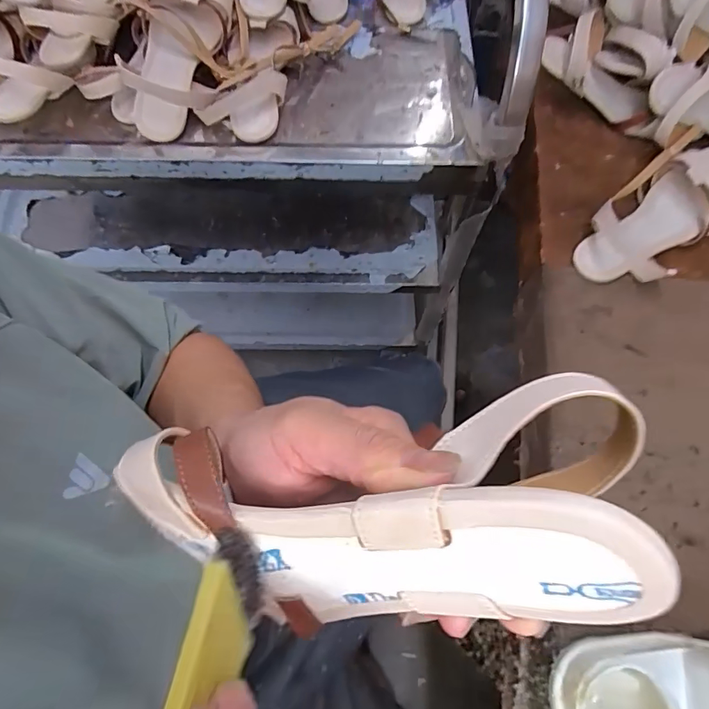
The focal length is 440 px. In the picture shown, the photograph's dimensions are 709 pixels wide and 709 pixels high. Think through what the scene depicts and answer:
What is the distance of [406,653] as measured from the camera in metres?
0.95

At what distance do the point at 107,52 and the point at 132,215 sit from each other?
12.74 inches

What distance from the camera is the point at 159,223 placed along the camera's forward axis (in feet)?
2.71

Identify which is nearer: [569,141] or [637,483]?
[637,483]

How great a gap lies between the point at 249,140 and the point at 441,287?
39.5 cm

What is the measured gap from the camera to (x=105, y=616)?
24.5 centimetres

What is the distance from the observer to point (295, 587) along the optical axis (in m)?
0.17

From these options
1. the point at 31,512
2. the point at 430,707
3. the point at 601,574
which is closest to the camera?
the point at 601,574

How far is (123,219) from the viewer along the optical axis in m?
0.82

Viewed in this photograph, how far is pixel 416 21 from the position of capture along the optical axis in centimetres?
58.6

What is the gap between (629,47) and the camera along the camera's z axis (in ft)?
1.79

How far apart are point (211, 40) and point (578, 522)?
2.109 ft

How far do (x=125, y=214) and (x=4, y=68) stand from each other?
375 mm

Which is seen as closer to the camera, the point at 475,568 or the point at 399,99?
the point at 475,568

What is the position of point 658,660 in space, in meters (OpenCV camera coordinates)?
(0.231, 0.232, 0.337)

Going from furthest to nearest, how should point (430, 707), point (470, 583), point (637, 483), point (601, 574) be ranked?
point (430, 707) > point (637, 483) > point (470, 583) > point (601, 574)

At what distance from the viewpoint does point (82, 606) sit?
0.23 m

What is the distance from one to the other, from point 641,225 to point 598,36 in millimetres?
259

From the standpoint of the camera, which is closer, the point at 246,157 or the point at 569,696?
the point at 569,696

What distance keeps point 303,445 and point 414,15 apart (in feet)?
2.12

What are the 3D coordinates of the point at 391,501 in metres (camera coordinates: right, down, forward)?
(0.011, 0.045, 0.135)

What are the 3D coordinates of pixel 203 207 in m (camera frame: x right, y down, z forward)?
(-0.291, -0.285, 0.857)

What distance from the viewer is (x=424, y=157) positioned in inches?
20.02
